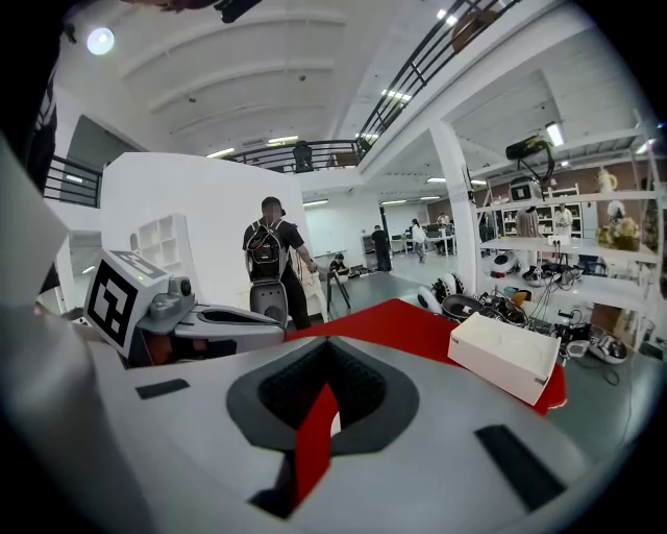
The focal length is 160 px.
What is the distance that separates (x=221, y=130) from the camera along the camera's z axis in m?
4.134

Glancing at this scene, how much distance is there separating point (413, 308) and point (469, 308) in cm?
118.2

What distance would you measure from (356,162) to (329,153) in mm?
774

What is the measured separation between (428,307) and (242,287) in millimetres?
2271

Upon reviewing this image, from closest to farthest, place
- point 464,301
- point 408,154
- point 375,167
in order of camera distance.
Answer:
point 464,301 < point 408,154 < point 375,167

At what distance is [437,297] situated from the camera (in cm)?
177.1

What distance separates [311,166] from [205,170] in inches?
107.47

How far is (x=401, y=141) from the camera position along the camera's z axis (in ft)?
6.954

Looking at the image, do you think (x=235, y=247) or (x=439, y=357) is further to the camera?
(x=235, y=247)

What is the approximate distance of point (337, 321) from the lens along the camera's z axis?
26.44 inches

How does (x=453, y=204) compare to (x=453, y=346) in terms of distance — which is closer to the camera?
(x=453, y=346)

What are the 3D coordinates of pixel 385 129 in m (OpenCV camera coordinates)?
(1.112, -2.780, 2.660)

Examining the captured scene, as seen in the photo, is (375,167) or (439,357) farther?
(375,167)

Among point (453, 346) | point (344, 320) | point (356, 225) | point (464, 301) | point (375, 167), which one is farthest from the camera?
point (356, 225)

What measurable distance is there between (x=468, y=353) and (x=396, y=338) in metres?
0.240

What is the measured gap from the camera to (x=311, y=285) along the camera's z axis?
1.834 m

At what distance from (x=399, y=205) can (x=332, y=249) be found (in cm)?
316.6

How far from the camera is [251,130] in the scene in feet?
15.432

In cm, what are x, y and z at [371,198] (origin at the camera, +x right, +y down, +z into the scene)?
(130.3, -209.8, 495.7)

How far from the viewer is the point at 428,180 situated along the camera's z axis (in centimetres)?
359.7

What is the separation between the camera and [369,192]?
493.5cm

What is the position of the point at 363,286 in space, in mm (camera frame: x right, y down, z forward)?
(670, 532, 3360)

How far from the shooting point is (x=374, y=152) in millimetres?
2811
